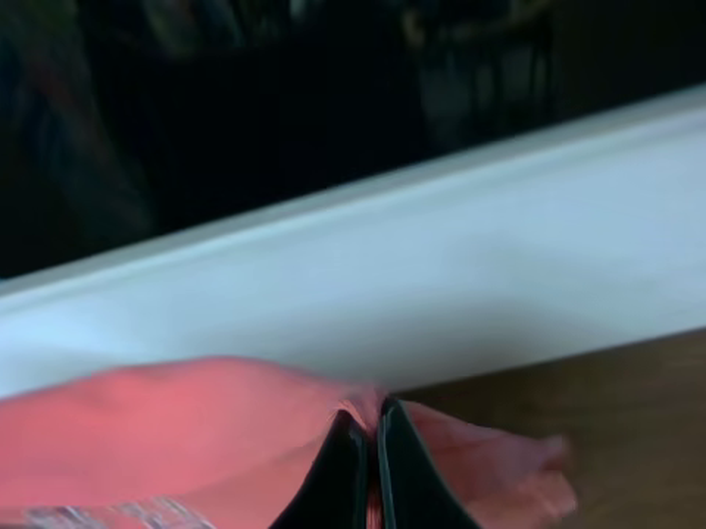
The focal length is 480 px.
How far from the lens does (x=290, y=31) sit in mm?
564

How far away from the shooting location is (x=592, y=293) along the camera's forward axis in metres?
0.64

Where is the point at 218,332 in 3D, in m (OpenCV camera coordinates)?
(-0.190, 0.097, 0.685)

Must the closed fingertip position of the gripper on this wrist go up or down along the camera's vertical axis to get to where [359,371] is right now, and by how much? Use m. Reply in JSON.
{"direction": "down", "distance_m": 0.129}

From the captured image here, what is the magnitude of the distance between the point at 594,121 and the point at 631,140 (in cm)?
4.6

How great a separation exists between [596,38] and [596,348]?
459 millimetres

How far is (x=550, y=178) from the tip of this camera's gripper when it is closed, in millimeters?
513

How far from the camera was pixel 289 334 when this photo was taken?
68.5 centimetres

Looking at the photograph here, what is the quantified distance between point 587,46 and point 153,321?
0.67 metres

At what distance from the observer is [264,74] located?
592 millimetres

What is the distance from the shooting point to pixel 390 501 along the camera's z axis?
2.42 inches

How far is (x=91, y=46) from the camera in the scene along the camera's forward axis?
22.62 inches

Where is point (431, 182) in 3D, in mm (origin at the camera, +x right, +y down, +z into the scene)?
(92, -95, 551)

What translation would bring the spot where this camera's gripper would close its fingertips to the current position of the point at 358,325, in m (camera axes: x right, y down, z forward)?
(0.005, 0.051, 0.576)

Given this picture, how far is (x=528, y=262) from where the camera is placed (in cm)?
60.6

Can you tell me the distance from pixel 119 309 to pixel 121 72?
1.008 feet

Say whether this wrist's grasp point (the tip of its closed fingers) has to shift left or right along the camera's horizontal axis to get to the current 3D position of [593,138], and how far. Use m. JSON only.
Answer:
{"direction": "right", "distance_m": 0.264}

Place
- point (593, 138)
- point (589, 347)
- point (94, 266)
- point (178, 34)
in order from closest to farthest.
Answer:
point (593, 138)
point (178, 34)
point (94, 266)
point (589, 347)

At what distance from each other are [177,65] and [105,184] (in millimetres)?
210

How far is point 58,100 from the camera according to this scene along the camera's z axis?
0.61 metres

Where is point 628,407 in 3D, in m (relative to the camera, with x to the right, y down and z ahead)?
(0.400, 0.208, 0.673)

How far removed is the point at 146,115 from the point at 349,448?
651 mm

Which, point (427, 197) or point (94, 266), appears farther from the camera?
point (94, 266)

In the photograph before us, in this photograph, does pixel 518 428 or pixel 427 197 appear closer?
pixel 427 197

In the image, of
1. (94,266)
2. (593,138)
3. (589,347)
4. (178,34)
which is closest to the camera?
(593,138)

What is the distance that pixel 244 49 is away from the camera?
57.6cm
